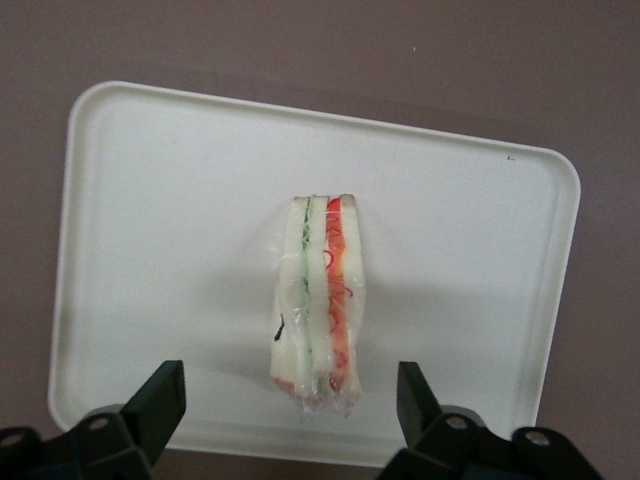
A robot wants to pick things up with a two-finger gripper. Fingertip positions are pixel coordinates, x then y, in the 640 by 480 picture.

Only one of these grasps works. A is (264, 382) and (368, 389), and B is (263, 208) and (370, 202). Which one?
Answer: A

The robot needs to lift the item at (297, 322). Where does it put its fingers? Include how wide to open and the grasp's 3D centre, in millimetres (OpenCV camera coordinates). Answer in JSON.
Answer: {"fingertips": [[253, 332], [390, 306]], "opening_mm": 83, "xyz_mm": [0, 44, 232]}

